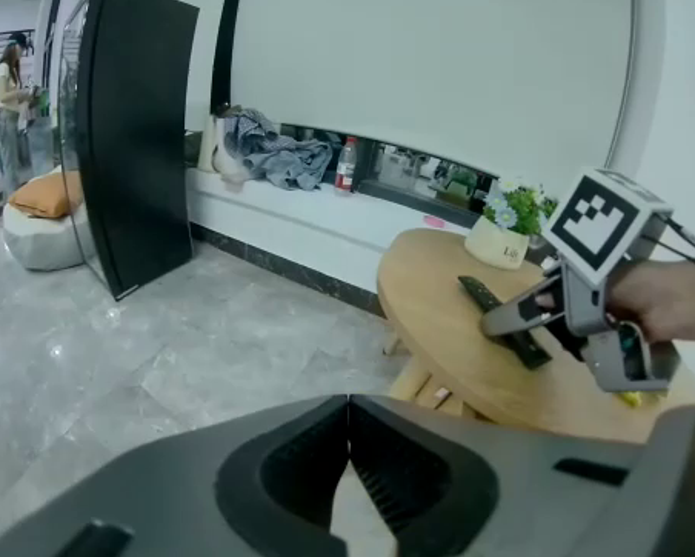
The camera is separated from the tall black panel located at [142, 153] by 57.6 cm.
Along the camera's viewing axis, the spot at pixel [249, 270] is 101.6 cm out.
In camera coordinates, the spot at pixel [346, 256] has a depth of 86.4 cm.
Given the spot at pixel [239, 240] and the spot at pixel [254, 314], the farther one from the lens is the spot at pixel [239, 240].
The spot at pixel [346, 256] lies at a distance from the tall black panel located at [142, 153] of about 83.0 cm.
